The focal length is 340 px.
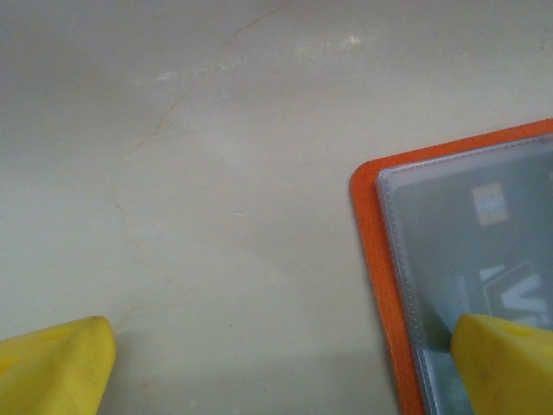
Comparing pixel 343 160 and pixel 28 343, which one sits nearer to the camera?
pixel 28 343

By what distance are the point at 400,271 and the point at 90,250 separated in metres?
0.095

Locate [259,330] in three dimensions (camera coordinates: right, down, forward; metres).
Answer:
(-0.005, 0.037, 0.102)

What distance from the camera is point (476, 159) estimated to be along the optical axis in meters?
0.101

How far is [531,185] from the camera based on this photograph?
0.327 ft

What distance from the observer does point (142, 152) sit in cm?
10.6

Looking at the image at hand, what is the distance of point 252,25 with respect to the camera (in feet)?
0.350

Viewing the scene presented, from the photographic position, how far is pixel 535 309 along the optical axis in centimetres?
9.8

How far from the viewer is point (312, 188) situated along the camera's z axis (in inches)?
4.07

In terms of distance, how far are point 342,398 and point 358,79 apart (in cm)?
9.6

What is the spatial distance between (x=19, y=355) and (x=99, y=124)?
68mm

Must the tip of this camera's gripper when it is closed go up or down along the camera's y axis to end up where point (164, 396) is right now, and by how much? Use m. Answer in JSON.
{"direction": "down", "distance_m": 0.023}

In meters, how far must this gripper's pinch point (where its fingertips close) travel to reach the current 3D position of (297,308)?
0.011

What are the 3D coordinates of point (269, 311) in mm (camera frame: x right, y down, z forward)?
(-2, 31, 102)

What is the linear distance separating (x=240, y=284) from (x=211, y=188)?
0.030 m

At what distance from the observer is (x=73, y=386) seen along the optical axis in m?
0.078

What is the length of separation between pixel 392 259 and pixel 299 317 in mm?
33

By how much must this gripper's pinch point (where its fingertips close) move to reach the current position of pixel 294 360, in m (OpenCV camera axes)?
(0.004, 0.011, 0.008)

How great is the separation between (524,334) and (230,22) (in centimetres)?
11.7

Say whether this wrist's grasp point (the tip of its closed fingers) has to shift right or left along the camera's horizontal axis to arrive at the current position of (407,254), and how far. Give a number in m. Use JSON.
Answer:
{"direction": "right", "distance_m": 0.037}

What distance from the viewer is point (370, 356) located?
100 millimetres

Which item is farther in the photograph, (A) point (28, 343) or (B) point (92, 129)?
(B) point (92, 129)

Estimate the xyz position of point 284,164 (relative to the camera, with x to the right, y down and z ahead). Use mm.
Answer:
(2, -13, 104)

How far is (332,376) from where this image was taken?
0.329 feet

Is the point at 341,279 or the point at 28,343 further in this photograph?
the point at 341,279
